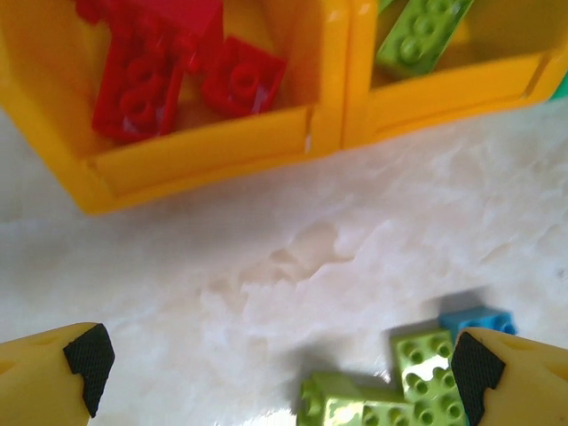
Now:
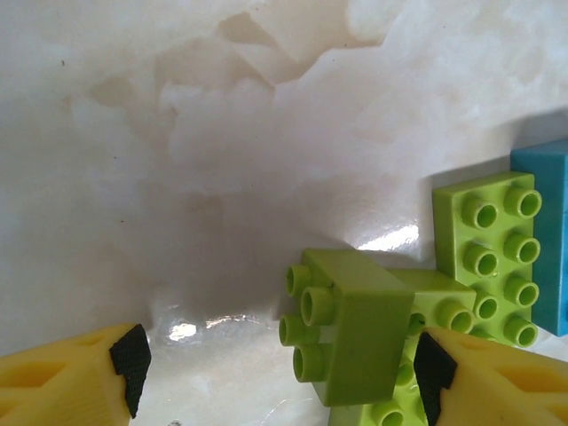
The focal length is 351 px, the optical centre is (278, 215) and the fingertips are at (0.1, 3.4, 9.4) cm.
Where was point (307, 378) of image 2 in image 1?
out of view
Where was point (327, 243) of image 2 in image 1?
[325, 367]
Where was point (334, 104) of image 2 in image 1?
[328, 290]
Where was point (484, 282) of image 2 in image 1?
[423, 400]
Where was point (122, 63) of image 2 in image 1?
[225, 272]
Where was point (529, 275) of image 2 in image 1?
[455, 398]
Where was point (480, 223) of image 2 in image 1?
[414, 361]
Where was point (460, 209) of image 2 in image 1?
[403, 351]
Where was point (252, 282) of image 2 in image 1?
[280, 389]
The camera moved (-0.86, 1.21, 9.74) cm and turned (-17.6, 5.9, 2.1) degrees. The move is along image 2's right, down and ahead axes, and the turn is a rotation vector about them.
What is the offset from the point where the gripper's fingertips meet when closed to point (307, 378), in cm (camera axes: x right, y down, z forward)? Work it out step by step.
In image 1: out of view, so can't triangulate
Estimated depth ≈ 9.1 cm
Right of the camera = (x − centre x) × depth ÷ focal length = (307 − 278) × 9.1 ÷ 351 = 0.8 cm
Down from the camera = (y − centre y) × depth ÷ focal length = (378 − 215) × 9.1 ÷ 351 = 4.2 cm
From the fingertips = (right, down, depth) − fingertips = (0.8, 4.2, 9.1) − (0.1, 3.4, 9.4) = (0.7, 0.8, -0.3) cm
Between the fingers? yes
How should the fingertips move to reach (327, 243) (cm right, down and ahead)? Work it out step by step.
In image 1: (325, 367)
Lens distortion: small
Corrected for the turn = (325, 367) rotated by (17.6, -5.9, -2.1) degrees = (289, 249)
Disparity in x = 289 − 327 = -38 px
Pixels from centre = 289 − 278 = 11 px
Depth = (focal length × move right − pixels from centre × move ahead) ÷ disparity = (351 × (-0.86) − 11 × 9.74) ÷ (-38) = (-301.86 − 107.14) ÷ (-38) = -409 ÷ (-38) = 10.8 cm
Right of the camera = (x − centre x) × depth ÷ focal length = (327 − 278) × 10.8 ÷ 351 = 1.5 cm
Down from the camera = (y − centre y) × depth ÷ focal length = (243 − 215) × 10.8 ÷ 351 = 0.9 cm
From the fingertips = (right, down, depth) − fingertips = (1.5, 0.9, 10.8) − (0.1, 3.4, 9.4) = (1.4, -2.5, 1.4) cm
Between the fingers? no
